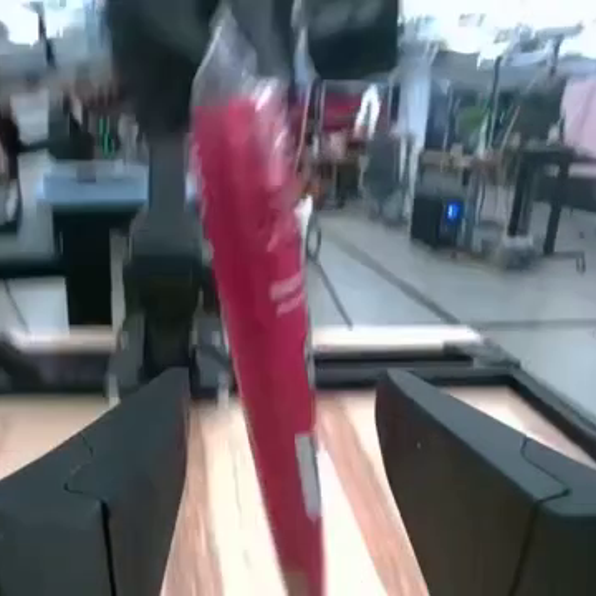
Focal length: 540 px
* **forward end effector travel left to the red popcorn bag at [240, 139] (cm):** 4.6
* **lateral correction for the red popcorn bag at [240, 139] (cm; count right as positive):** -0.9
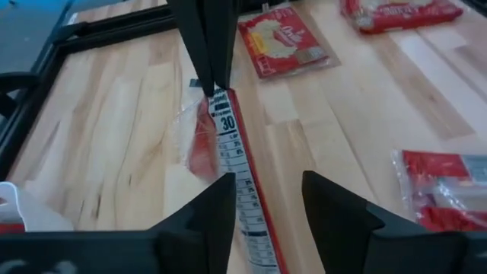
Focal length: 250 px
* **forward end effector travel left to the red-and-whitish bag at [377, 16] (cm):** 33.5
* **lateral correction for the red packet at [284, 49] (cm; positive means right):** 5.0
